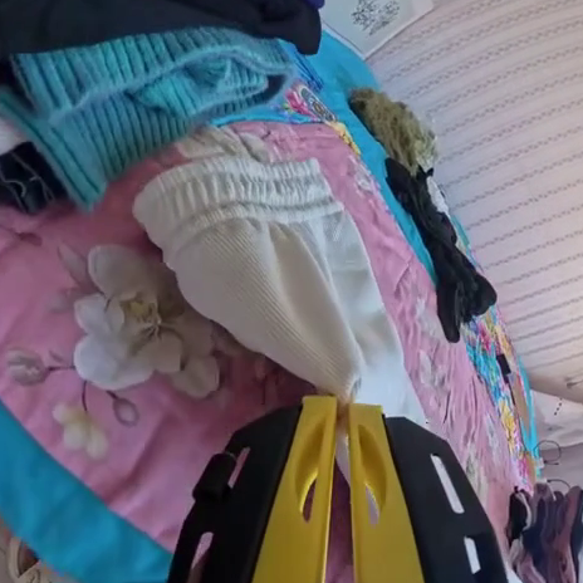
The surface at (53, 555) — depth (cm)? Roughly 21.0 cm from the viewpoint.
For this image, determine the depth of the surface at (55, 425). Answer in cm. It's 22.9 cm away.
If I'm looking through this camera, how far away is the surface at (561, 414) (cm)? I'd estimate 189.6 cm.
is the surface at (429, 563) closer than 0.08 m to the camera yes
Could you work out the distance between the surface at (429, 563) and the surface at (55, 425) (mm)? Just about 278 mm.
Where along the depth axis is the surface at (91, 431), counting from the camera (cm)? 24.1 cm or so.
